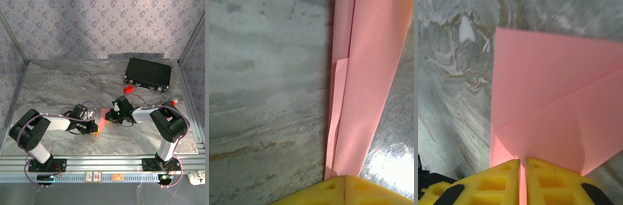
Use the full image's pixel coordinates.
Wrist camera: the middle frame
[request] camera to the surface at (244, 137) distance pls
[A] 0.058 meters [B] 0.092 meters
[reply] A
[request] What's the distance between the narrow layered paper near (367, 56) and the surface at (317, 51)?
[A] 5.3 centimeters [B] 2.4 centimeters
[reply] B
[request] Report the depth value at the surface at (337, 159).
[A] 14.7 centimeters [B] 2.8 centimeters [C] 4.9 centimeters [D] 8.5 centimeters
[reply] D
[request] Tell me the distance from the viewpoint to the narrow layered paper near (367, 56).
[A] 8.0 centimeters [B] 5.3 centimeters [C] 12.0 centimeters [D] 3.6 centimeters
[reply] A
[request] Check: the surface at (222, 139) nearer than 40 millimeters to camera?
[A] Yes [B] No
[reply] B
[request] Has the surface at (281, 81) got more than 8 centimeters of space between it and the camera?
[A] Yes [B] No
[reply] B
